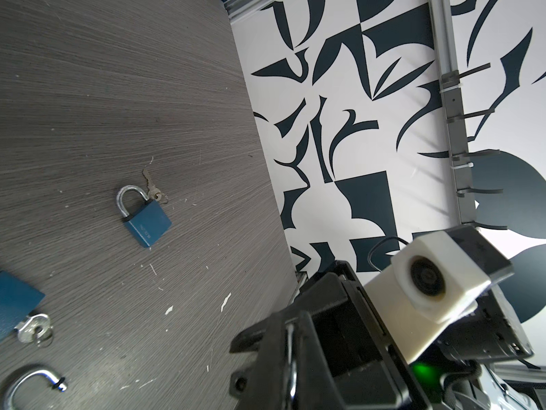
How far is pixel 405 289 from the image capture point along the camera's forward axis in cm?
12.2

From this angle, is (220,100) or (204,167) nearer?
(204,167)

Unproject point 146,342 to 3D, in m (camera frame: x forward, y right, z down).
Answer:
(0.289, -0.149, 0.152)

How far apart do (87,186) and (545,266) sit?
84.8 centimetres

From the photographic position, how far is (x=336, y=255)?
0.68 meters

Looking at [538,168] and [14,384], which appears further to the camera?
[538,168]

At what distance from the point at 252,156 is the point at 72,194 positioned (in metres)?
0.36

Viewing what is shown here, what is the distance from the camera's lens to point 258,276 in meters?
0.51

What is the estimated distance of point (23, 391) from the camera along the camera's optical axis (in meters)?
0.20

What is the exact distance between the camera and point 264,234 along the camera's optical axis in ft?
1.84

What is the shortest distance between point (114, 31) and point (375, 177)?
56.5cm

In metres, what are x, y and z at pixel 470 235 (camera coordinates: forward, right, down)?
(0.117, 0.106, 0.016)

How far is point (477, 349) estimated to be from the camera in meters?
0.17

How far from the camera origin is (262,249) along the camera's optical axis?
54.3 centimetres

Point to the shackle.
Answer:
[12,391]

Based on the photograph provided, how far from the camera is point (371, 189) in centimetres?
58.9

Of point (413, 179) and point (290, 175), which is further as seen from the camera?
point (290, 175)

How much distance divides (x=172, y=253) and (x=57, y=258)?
12.4 cm
